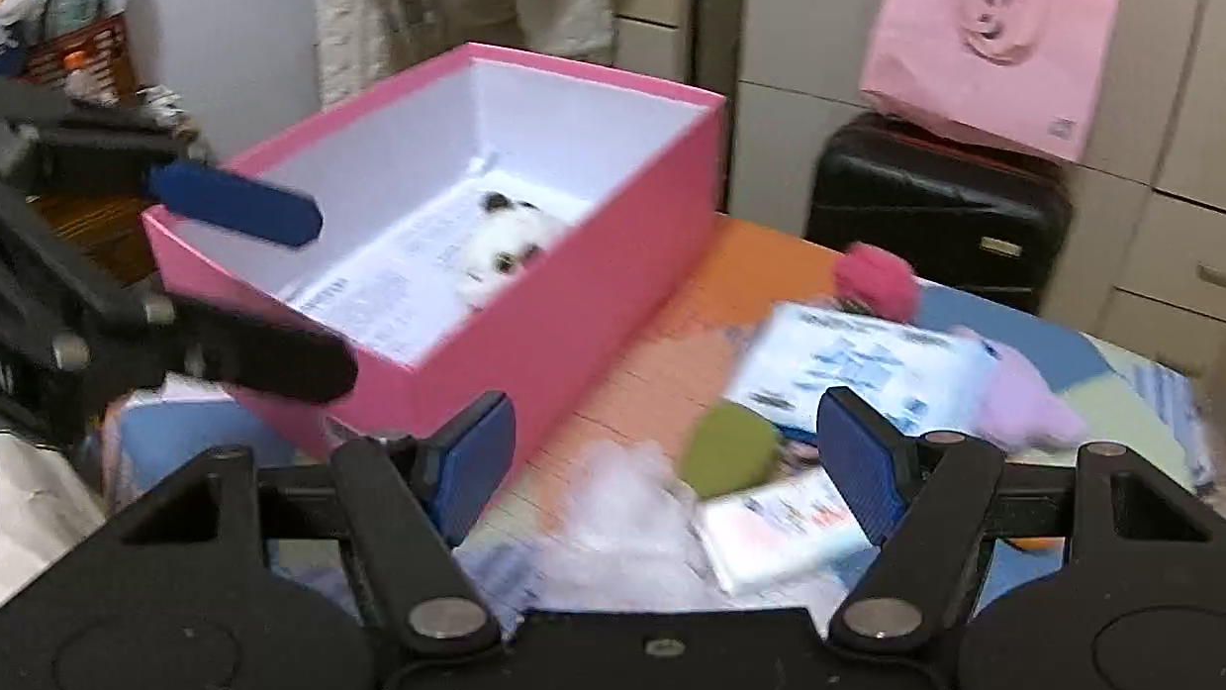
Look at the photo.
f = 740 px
Which direction, right or left, in the image should the purple plush be carried to place it onto the green ball?
Left
If this photo were mirrored by mistake, on which side of the green ball would the purple plush appear, left or right?
Left
Turning the image 90 degrees counterclockwise, in which half would the pink tote land, bottom or top?
Top
